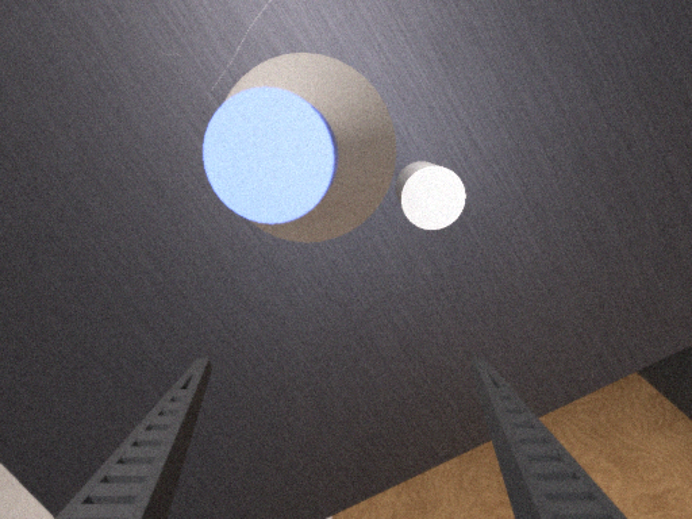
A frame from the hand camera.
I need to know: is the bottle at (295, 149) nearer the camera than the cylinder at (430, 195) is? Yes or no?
Yes.
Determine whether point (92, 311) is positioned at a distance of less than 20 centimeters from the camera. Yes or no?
No.
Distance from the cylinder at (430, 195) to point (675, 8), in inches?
6.9
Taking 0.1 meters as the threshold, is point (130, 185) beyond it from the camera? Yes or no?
Yes.
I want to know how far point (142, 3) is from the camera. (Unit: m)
0.242
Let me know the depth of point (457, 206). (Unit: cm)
20.6
